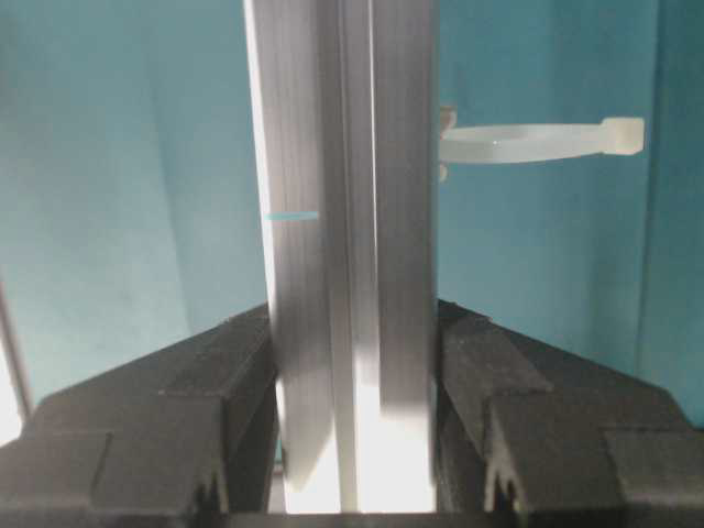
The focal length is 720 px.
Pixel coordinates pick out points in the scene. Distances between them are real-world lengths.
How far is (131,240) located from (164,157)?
0.07m

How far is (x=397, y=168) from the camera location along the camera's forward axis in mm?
114

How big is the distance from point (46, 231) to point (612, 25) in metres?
0.40

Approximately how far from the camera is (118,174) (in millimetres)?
482

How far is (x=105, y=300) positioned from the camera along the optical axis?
1.690 ft

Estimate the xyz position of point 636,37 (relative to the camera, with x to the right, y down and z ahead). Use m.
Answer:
(0.179, -0.147, 0.443)

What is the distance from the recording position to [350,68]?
11.4 centimetres

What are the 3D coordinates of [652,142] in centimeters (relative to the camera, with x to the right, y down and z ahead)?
(19.8, -8.6, 46.4)

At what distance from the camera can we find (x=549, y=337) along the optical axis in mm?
515

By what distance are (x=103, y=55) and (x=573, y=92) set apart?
301 millimetres

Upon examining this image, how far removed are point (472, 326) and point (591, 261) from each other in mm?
402

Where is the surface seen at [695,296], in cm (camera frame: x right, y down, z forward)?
(24.2, 1.5, 49.7)

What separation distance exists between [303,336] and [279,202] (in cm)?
2.3

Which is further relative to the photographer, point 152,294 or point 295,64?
point 152,294

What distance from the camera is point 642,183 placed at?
0.47 meters

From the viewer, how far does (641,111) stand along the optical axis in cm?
45.8

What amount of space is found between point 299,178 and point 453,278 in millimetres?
399

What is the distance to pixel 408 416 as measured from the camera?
4.87 inches

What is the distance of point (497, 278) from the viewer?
50.2 centimetres

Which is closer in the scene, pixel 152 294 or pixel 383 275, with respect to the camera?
pixel 383 275

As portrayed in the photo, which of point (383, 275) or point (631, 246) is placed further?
point (631, 246)
